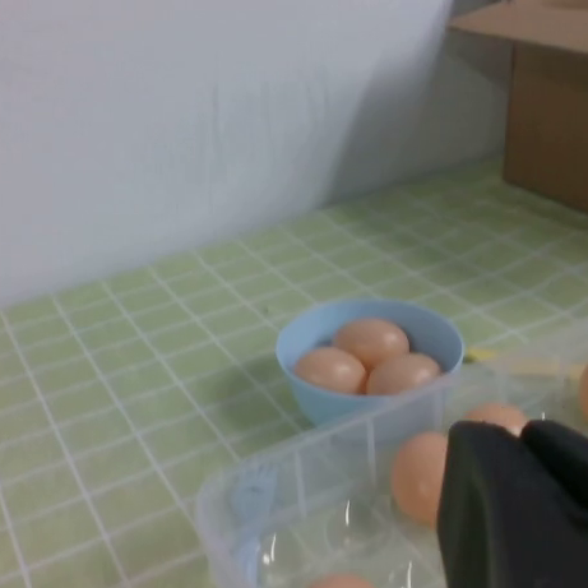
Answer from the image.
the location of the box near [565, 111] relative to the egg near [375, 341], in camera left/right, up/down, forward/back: 8.8 inches right, 8.4 inches up and 8.5 inches forward
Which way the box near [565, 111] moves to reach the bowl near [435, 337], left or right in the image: left.
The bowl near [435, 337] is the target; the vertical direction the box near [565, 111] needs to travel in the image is down.
